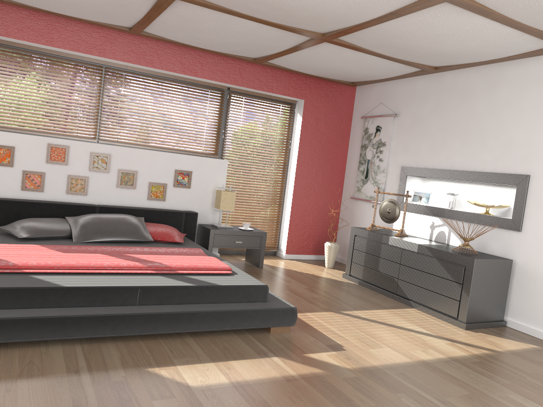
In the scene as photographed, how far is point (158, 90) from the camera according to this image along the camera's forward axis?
17.8ft

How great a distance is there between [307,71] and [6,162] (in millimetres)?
3351

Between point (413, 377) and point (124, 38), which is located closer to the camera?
point (413, 377)

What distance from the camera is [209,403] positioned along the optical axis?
2232mm

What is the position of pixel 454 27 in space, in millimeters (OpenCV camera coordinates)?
(1359, -1304, 3487)

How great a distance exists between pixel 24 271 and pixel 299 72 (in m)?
3.93

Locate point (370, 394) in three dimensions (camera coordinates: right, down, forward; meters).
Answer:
(0.54, 1.03, 2.54)

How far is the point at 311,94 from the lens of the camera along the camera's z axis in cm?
614

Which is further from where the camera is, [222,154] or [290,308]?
[222,154]

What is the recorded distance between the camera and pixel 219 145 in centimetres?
586

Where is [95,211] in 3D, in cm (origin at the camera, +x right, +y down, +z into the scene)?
(-179, 8, 480)

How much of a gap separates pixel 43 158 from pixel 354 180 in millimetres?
3783

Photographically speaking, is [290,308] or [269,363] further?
[290,308]

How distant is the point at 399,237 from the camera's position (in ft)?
16.0

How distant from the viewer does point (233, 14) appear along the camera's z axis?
3.84 meters

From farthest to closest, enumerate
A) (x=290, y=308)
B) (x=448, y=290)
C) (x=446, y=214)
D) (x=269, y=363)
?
(x=446, y=214), (x=448, y=290), (x=290, y=308), (x=269, y=363)

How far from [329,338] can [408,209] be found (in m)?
2.54

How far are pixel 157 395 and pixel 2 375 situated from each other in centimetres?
75

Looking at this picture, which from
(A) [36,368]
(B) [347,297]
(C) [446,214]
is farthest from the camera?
(C) [446,214]

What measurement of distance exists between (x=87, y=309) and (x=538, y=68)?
4.15 m

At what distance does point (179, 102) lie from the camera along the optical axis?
18.1 feet

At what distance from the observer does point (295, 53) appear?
15.9ft

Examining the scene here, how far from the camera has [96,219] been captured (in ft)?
14.1
